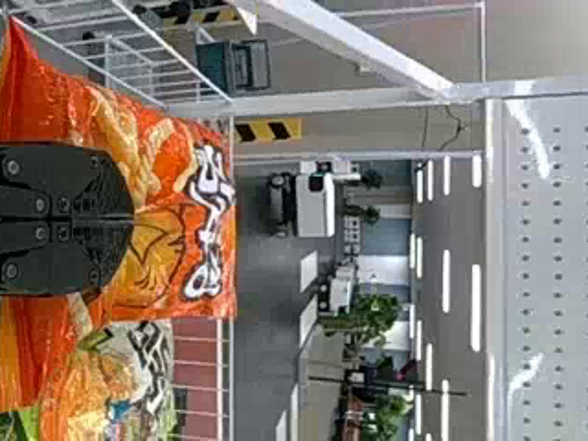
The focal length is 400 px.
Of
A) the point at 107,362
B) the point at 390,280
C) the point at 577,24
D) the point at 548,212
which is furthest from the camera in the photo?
the point at 390,280

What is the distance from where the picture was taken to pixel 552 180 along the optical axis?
0.37 meters

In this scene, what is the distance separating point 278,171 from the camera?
16.545 feet

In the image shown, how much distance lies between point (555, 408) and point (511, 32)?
1.96 metres

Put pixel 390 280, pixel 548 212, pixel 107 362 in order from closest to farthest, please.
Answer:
pixel 107 362 → pixel 548 212 → pixel 390 280

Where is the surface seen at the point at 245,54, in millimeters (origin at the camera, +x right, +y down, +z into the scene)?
(-210, -713, 1688)

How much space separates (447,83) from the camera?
36.9cm

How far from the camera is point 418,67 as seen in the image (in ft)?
1.08

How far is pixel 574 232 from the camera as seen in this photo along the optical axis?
0.36 meters

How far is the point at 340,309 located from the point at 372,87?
24.079 ft

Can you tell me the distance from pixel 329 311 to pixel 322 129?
23.230ft

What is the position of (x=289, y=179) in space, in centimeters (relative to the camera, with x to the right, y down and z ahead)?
(-6.3, -49.3, 476.4)

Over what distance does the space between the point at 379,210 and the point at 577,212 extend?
40.691 feet

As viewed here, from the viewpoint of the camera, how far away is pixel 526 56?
6.070 ft

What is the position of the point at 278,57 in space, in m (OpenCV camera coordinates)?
(-0.085, -0.863, 2.101)

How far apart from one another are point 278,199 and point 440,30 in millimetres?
3085

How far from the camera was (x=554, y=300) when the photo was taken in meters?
0.37

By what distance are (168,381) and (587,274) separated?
0.40 metres

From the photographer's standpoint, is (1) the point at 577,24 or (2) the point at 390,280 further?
(2) the point at 390,280

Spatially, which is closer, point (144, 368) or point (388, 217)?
point (144, 368)

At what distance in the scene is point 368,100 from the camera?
388 millimetres

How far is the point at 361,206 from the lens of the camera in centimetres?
1263.4
